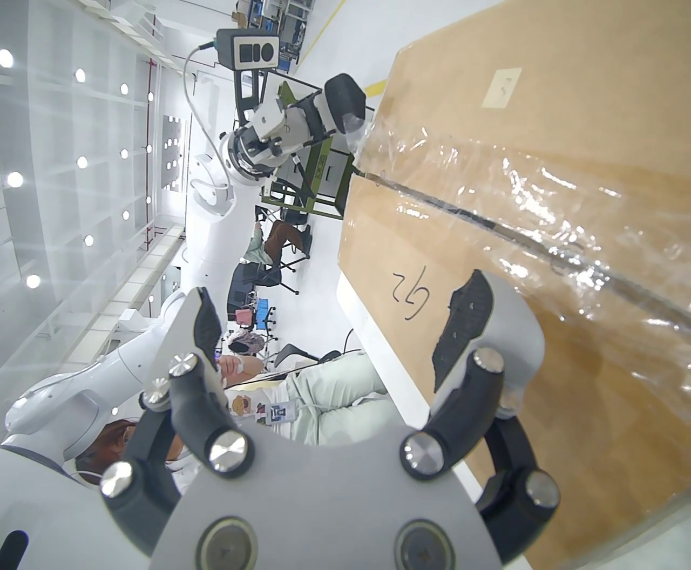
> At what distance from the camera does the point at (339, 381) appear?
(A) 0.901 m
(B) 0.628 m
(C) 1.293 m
(A) 0.901 m
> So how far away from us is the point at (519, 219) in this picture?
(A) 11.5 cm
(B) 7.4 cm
(A) 11.5 cm
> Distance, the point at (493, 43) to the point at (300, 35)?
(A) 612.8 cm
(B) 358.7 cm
(A) 612.8 cm
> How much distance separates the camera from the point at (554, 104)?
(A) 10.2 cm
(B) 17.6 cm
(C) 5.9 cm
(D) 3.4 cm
(A) 10.2 cm
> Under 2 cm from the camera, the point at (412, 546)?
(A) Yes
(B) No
(B) No
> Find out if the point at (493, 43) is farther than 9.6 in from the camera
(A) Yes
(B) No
(B) No
